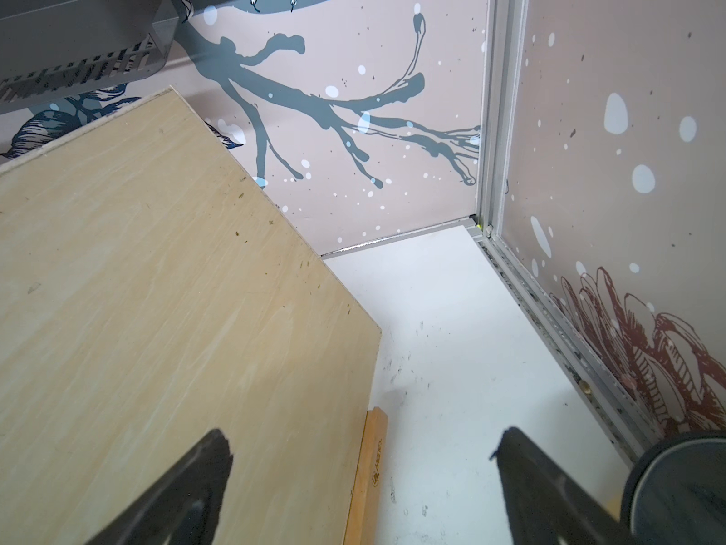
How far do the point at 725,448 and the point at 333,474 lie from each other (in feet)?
0.861

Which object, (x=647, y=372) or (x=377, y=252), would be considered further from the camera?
(x=377, y=252)

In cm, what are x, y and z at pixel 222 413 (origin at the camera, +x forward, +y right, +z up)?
(19.2, -8.8, -8.2)

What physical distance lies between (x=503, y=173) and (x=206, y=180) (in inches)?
18.92

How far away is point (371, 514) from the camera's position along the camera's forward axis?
0.257m

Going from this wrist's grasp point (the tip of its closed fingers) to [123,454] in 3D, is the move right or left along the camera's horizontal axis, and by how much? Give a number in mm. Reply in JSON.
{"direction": "left", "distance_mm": 116}

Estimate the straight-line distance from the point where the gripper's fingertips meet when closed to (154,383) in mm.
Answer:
134

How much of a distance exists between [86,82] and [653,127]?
0.498 meters

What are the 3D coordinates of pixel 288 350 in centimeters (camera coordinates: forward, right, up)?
(24.9, -6.1, -5.9)

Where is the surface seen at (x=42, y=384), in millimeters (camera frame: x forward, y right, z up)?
(132, -138, -45)

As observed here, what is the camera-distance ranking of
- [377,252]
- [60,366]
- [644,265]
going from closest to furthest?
[60,366], [644,265], [377,252]

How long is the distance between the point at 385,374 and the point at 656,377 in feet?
0.942

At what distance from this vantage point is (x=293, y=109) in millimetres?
466

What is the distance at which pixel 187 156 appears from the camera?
0.223 metres

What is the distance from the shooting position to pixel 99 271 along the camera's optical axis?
160mm

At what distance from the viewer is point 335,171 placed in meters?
0.531

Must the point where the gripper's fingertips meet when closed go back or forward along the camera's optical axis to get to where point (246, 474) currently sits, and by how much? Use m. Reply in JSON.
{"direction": "forward", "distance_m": 0.097}

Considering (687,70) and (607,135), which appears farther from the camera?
(607,135)

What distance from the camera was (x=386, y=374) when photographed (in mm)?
391

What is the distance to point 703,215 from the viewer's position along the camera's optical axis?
0.739 ft

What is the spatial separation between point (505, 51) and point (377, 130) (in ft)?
0.669

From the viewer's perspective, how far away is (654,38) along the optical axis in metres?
0.229

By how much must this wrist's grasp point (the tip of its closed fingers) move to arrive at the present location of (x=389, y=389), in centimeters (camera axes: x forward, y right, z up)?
(28.2, 3.3, -8.4)

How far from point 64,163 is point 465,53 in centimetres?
48.7

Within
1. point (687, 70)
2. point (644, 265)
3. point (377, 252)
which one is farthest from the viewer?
point (377, 252)

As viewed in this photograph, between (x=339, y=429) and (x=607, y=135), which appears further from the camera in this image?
(x=607, y=135)

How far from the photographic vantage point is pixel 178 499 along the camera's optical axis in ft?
0.234
